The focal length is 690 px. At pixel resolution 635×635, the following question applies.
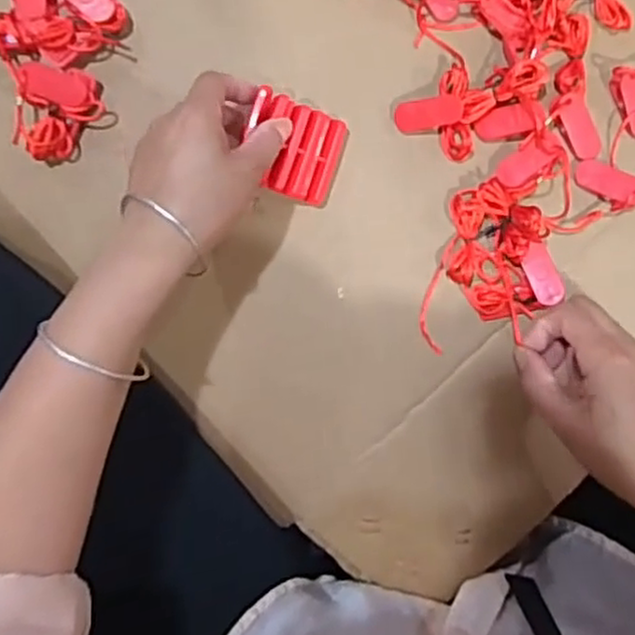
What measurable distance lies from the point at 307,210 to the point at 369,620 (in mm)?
267

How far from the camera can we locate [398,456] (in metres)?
0.493

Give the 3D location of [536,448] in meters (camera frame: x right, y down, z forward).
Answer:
(0.155, 0.087, 0.483)

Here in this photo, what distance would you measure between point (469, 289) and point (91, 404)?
0.236 metres

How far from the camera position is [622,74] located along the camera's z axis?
16.88 inches

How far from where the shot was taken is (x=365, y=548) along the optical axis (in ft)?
1.698

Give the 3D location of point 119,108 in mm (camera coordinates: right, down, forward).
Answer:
(-132, -149, 493)

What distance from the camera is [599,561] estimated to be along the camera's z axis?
48.6 cm

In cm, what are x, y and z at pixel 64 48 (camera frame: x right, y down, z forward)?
(-16.2, -18.1, 46.8)

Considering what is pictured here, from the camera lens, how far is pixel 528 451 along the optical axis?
0.484 m

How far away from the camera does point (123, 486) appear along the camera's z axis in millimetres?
497

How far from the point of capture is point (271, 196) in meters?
0.475

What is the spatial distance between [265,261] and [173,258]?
11.5 cm

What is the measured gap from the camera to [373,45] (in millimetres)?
465

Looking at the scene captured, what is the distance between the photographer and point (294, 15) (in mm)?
469
